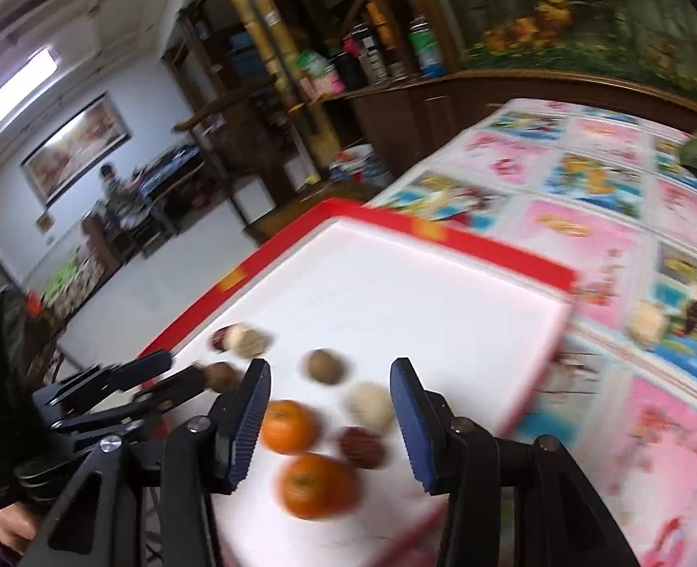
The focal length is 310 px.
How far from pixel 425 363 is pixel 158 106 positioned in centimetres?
531.9

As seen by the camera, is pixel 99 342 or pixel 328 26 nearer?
pixel 328 26

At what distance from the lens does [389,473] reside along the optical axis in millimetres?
135

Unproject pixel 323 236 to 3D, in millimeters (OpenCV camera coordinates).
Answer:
(-26, -50, 324)

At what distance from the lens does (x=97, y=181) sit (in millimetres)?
3280

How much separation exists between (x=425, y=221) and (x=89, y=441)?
0.873 feet

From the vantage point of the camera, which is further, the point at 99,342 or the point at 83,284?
the point at 83,284

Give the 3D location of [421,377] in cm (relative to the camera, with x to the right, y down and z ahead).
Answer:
(4.4, 5.5, 17.2)

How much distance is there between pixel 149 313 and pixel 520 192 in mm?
2525

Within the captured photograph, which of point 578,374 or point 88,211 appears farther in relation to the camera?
point 88,211

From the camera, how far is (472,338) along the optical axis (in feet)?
0.587

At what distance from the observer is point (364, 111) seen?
151.3cm

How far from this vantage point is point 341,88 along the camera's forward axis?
60.37 inches

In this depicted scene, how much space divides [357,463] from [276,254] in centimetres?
22.4

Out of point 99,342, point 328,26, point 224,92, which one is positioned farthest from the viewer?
point 224,92

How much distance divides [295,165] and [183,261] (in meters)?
1.603

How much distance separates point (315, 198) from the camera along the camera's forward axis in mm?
1134

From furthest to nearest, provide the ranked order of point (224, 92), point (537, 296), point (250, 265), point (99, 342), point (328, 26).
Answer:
point (224, 92) → point (99, 342) → point (328, 26) → point (250, 265) → point (537, 296)

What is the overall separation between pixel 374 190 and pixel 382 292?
0.847 meters

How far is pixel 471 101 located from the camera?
1.172 meters

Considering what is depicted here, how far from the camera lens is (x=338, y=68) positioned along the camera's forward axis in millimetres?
1399

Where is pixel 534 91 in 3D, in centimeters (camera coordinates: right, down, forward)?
(76.8, -77.4, 89.1)

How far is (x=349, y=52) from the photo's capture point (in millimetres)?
1344
